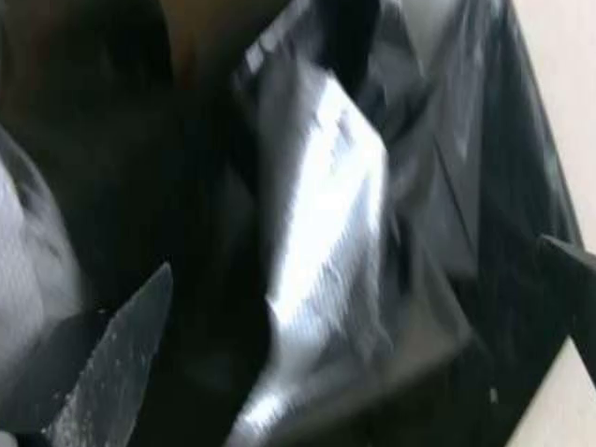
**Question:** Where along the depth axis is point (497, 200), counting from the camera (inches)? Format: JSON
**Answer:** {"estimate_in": 8.9}

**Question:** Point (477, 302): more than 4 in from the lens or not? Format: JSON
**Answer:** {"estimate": true}

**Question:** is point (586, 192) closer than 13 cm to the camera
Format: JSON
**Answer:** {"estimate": false}

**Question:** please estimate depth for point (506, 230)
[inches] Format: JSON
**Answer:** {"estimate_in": 8.8}

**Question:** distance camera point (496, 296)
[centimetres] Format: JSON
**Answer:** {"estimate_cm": 22.2}

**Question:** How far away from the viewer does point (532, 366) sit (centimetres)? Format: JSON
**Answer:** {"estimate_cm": 21.4}

